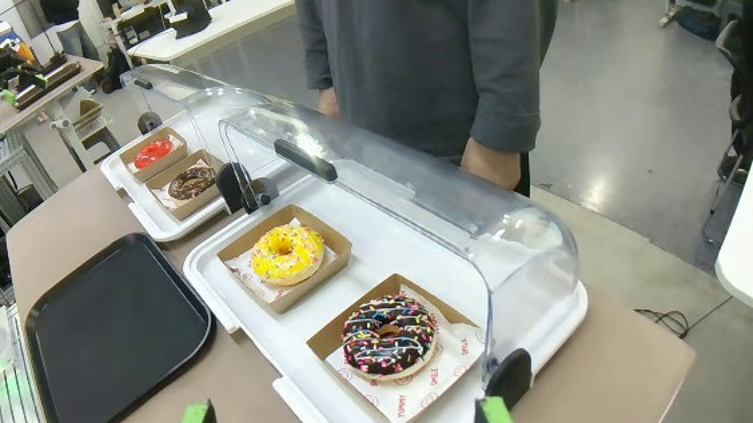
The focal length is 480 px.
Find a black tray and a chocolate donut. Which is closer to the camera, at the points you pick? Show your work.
Black tray: at (122, 324), depth ≈ 63.6 cm
Chocolate donut: at (389, 338), depth ≈ 45.5 cm
Comparison: 45.5 < 63.6
Answer: chocolate donut
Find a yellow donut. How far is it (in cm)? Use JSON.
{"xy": [289, 252], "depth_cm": 60.3}
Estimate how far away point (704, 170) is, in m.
1.587
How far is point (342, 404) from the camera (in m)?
0.453
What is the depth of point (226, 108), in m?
0.587
